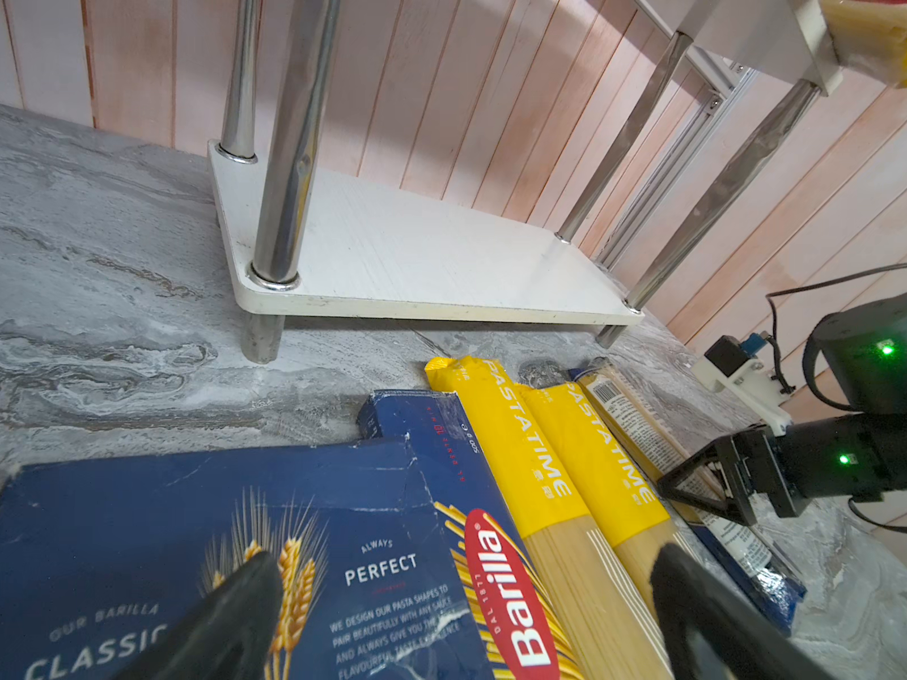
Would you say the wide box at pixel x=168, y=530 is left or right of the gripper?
To bring the tool in line with the wide box at pixel x=168, y=530, nudge it left.
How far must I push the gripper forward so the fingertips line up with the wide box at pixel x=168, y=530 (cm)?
The wide box at pixel x=168, y=530 lies ahead of the gripper tips, along the gripper axis, by 2.7cm.
